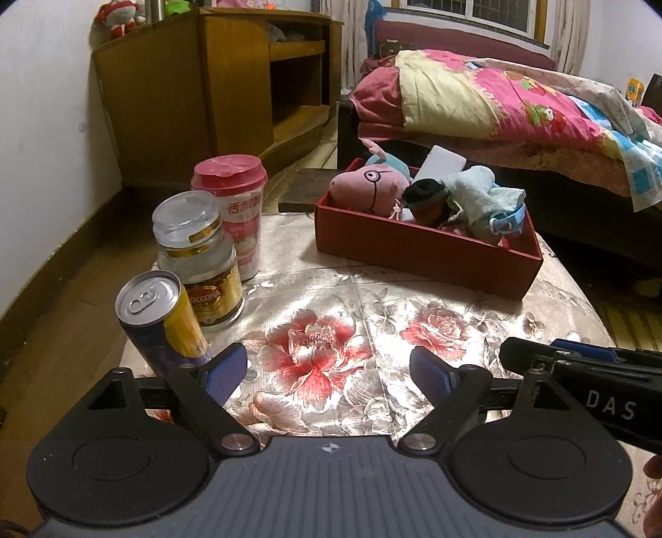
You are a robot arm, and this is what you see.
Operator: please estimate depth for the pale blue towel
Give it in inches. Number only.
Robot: 12.7
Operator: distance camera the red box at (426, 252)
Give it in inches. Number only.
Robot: 13.8
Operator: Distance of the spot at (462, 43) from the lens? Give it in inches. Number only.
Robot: 75.3
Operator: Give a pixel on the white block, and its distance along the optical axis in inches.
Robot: (442, 162), 17.2 in
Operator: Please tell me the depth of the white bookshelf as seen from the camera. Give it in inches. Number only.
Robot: White bookshelf not visible.
